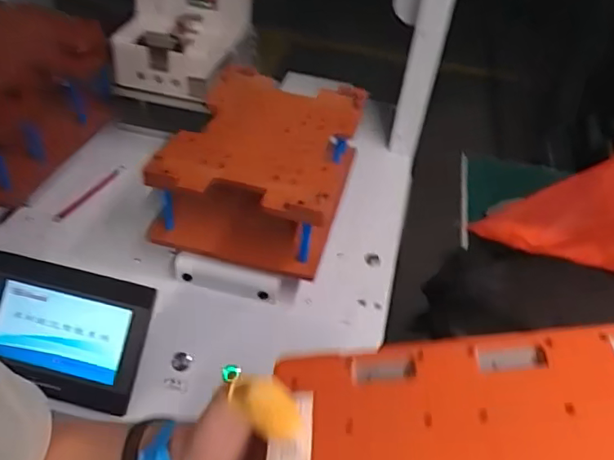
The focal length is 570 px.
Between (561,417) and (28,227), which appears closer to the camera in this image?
(561,417)

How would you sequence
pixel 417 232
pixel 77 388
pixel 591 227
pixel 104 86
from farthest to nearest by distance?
1. pixel 417 232
2. pixel 104 86
3. pixel 77 388
4. pixel 591 227

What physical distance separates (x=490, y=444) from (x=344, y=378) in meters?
0.073

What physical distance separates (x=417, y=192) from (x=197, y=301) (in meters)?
0.691

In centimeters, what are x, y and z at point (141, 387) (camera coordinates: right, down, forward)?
(-19.9, 18.9, 69.1)

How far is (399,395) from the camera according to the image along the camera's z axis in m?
0.269

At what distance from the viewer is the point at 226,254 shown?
630 millimetres

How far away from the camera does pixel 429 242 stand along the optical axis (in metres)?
1.232

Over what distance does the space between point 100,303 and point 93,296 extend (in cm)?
1.1

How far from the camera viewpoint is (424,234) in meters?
1.234

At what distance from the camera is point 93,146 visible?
79.8cm

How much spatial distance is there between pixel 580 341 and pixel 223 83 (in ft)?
1.943

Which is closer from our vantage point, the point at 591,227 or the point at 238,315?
the point at 591,227

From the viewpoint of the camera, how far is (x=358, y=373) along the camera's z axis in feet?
0.930

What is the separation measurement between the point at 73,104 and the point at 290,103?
0.322 metres

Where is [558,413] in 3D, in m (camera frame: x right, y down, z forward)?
(0.108, 0.079, 0.247)

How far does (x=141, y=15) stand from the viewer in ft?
2.434

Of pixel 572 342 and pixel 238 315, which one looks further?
pixel 238 315

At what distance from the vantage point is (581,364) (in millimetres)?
258

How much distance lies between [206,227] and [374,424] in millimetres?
391

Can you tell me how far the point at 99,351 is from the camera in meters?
0.644

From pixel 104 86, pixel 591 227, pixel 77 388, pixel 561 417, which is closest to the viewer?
pixel 561 417

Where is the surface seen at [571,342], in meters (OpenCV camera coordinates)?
(0.123, 0.052, 0.267)
